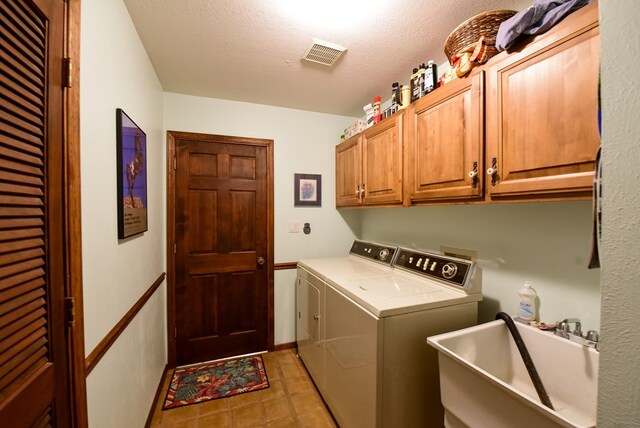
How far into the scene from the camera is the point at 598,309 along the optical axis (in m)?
1.08

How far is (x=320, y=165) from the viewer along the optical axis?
2758 millimetres

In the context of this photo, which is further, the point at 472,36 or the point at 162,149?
the point at 162,149

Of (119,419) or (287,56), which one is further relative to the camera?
(287,56)

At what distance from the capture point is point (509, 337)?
49.3 inches

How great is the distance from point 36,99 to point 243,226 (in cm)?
185

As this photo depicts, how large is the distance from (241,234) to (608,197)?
241 centimetres

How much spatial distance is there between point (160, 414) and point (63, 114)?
2.02 meters

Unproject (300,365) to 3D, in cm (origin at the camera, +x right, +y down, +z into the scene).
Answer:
(-18, 141, 237)

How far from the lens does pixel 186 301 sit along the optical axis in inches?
92.1

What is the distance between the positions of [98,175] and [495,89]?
1.72m

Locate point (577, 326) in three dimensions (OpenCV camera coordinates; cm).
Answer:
(110, 48, 109)

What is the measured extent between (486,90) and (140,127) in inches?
76.5

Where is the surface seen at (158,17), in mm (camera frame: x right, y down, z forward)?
(-870, -1059, 1379)

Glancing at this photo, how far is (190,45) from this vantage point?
1.62m

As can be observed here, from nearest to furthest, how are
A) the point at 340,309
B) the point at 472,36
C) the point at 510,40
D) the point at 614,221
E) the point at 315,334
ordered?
the point at 614,221
the point at 510,40
the point at 472,36
the point at 340,309
the point at 315,334

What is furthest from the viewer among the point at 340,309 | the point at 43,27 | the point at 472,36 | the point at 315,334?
the point at 315,334

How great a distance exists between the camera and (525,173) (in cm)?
104

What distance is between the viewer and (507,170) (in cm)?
110

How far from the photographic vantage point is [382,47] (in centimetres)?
162

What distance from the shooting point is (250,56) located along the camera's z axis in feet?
5.69

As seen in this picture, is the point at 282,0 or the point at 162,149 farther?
the point at 162,149

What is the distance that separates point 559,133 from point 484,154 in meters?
0.29
